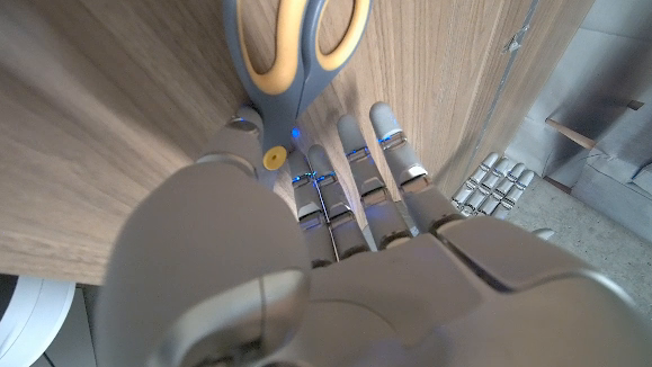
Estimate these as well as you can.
The depth of point (x=571, y=81) is 0.600 metres.
Between point (x=52, y=158) and point (x=559, y=35), the one that lies farther from the camera is point (x=559, y=35).
From the camera's viewpoint, the farther of point (x=545, y=0) and point (x=207, y=44) is point (x=545, y=0).
The direct distance between point (x=207, y=44) and point (x=559, y=35) works out to 0.606 metres.
